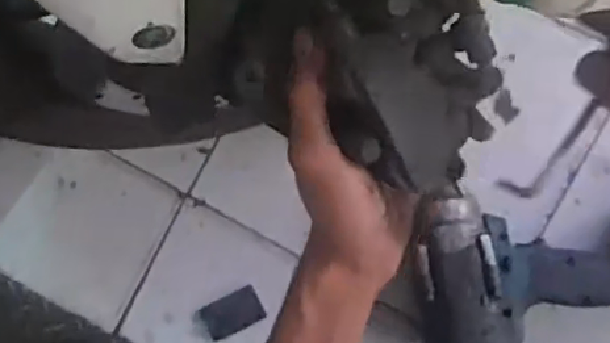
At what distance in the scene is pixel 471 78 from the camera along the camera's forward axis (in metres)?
0.381

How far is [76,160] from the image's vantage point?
71.3 centimetres

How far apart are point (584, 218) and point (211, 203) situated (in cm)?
33.9

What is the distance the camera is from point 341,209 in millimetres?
388

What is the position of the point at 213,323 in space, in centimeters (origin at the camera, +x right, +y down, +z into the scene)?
(-8.8, 14.5, 70.2)

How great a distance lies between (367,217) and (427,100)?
0.066m

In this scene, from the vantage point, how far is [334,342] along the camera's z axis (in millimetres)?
407

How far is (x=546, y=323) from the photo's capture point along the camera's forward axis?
71.5 centimetres

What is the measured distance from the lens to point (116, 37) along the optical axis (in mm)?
344

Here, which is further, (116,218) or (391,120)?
(116,218)

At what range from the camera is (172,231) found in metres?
0.713

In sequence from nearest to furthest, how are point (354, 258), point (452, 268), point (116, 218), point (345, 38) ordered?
point (345, 38) → point (354, 258) → point (452, 268) → point (116, 218)

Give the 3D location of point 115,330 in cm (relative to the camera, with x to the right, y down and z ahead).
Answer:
(-18.6, 15.6, 70.9)

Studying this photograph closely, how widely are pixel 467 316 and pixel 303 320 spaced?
268 millimetres

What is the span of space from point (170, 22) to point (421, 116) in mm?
132

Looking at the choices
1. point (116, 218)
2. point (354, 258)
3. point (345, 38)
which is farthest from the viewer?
point (116, 218)

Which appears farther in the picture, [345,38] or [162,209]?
[162,209]

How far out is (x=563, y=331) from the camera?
0.707 m

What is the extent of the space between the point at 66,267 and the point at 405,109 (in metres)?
0.456

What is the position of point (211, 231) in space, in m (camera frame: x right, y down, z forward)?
(-0.092, 0.059, 0.715)

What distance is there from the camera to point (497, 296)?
0.634 m

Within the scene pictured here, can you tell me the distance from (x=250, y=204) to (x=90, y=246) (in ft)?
0.537

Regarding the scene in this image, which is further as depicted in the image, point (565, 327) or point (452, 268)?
point (565, 327)
